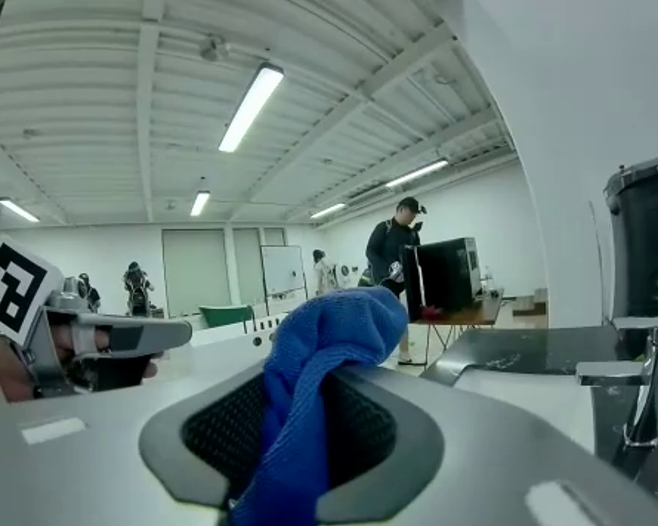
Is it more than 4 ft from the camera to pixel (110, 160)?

yes

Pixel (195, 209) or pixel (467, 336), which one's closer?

pixel (467, 336)

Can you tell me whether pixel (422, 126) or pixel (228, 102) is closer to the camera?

pixel (228, 102)

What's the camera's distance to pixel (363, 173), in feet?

13.7 ft

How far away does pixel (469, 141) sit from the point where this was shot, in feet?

10.8 ft

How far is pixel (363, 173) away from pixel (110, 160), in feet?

13.9 ft

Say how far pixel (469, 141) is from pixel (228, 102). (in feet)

12.5 ft

